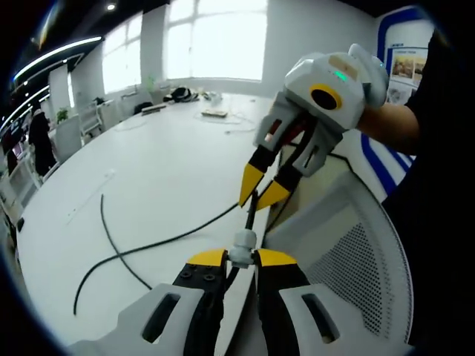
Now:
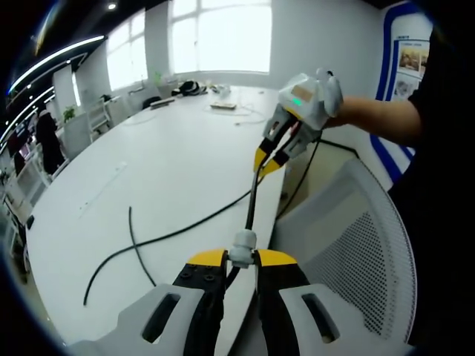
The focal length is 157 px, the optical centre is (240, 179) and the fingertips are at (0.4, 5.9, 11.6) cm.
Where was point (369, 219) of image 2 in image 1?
[362, 231]
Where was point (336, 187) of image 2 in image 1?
[329, 200]
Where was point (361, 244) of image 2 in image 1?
[354, 256]
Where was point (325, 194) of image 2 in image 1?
[317, 207]
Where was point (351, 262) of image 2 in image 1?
[343, 271]
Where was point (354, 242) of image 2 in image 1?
[347, 254]
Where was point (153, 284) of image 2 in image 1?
[148, 287]
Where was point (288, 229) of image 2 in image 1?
[278, 241]
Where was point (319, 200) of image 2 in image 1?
[312, 212]
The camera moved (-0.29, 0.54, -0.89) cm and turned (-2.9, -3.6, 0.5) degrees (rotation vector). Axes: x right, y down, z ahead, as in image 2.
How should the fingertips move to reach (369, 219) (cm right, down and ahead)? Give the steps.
Same point in image 1: (362, 231)
Lens distortion: too large to triangulate
Estimated depth ~ 14.5 cm
Right of the camera ~ 16.4 cm
Down from the camera ~ 5.1 cm
From the fingertips = (right, down, depth) - fingertips = (16.4, 5.1, 14.5) - (0.4, 5.9, 11.6) = (16.0, -0.8, 2.9) cm
Between the fingers? no
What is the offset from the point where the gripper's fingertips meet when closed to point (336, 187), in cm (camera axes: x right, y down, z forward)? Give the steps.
Same point in image 1: (329, 200)
Lens distortion: too large to triangulate
Estimated depth ~ 21.1 cm
Right of the camera ~ 15.0 cm
Down from the camera ~ 1.2 cm
From the fingertips = (right, down, depth) - fingertips = (15.0, 1.2, 21.1) - (0.4, 5.9, 11.6) = (14.6, -4.7, 9.5) cm
Between the fingers? no
